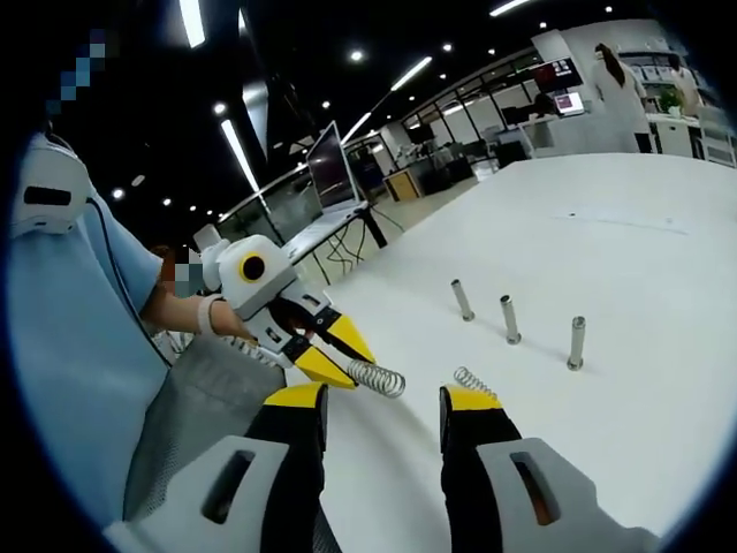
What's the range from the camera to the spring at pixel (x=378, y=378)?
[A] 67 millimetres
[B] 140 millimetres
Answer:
[B] 140 millimetres
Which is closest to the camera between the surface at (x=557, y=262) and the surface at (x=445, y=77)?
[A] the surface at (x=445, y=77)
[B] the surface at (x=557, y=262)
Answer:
[B] the surface at (x=557, y=262)
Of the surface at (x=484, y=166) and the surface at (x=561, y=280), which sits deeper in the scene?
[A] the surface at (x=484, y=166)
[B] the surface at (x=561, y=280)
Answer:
[A] the surface at (x=484, y=166)
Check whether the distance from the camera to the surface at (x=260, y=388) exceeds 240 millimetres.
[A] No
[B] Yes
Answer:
[B] Yes
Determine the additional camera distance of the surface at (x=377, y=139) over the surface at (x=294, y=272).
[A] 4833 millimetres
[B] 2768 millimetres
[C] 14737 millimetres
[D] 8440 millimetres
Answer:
[A] 4833 millimetres
